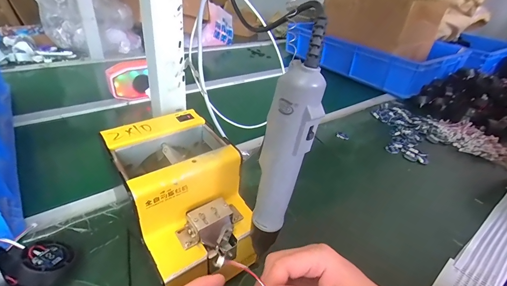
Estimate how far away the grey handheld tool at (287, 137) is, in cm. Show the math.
Edges: (318, 45), (258, 256)
Real span across the line of sight ≈ 19.2 cm
Span in pixels = √((318 - 258)² + (256 - 45)²) = 219 px
Focal length ≈ 270 px
Distance = focal length × real span / span in pixels = 270 × 19.2 / 219 = 23.7 cm
